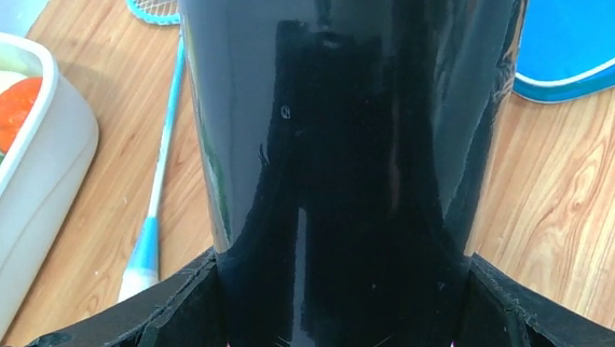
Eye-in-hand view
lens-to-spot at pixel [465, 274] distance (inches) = 4.5
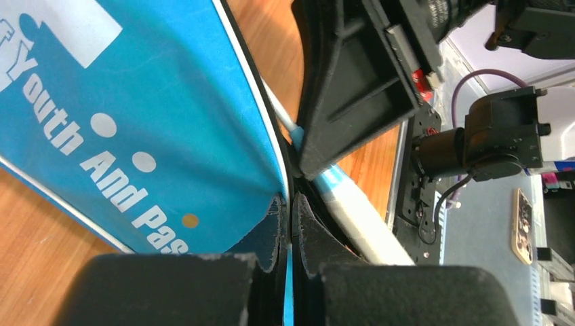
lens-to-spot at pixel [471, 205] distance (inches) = 19.7
